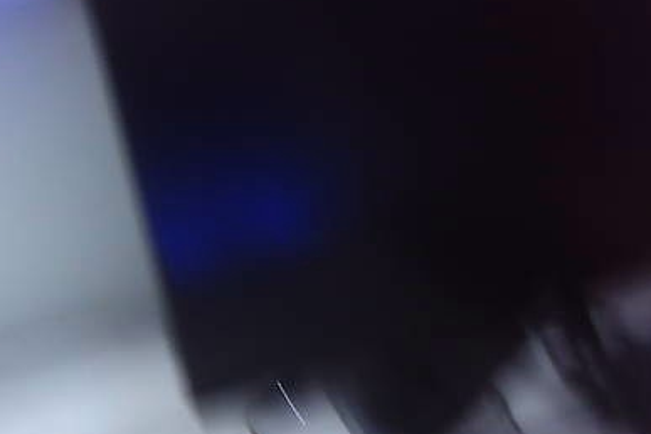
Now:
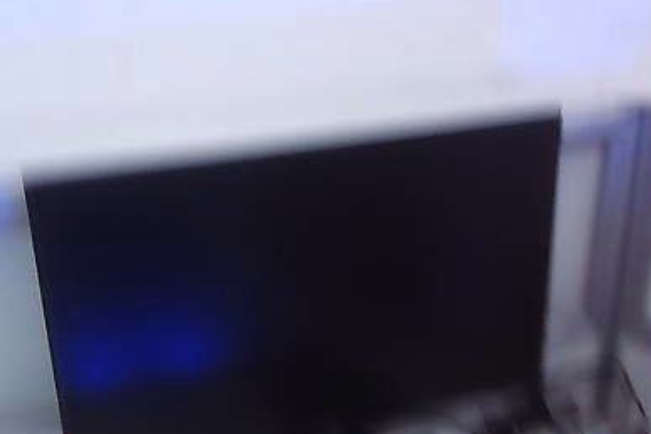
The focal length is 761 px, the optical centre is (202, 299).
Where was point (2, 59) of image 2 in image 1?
out of view
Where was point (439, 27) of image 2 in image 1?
out of view
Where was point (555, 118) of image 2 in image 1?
out of view
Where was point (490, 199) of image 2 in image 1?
out of view
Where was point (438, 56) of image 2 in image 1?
out of view
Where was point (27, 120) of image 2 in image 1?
out of view
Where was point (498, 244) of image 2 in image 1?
out of view
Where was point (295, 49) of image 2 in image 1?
out of view
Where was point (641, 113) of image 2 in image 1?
out of view
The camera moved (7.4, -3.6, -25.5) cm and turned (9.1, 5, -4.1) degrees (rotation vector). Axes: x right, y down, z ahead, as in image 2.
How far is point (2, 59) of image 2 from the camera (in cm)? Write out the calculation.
In image 1: out of view, so can't triangulate
Depth by eye ~ 74.3 cm
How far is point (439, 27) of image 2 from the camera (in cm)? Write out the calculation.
In image 1: out of view, so can't triangulate
Depth by eye ~ 87.1 cm
